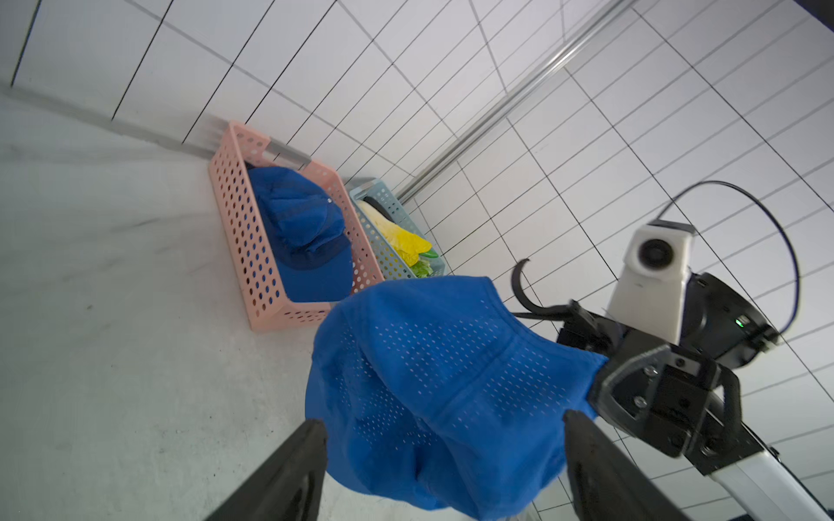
How far left or right should I steer the arm to line up with the pink basket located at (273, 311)? I need it in mm.
For the pink basket: 188mm to the left.
Determine if the end effector, advanced 100mm along its pointing direction, would still be short of the pink basket.
yes
What's the approach distance from the fingertips to the blue baseball cap located at (302, 218)? I need it in mm.
Roughly 382mm ahead of the tips.
how far sideways is the blue baseball cap located at (302, 218) from the tool tip
I need it in mm.
Looks like 205mm to the left.
